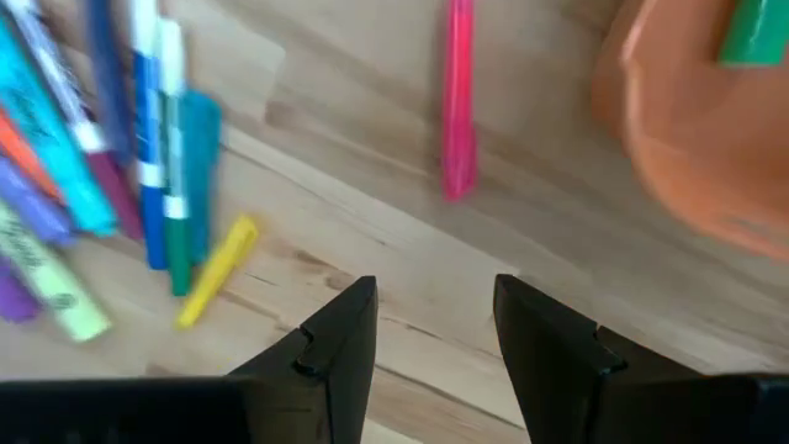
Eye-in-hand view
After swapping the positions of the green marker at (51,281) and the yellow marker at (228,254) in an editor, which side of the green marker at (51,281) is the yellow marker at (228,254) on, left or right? Left.
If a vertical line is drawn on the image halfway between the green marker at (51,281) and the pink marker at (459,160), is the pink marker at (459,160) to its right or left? Right.
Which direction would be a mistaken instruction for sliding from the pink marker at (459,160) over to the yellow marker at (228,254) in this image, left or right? Right.
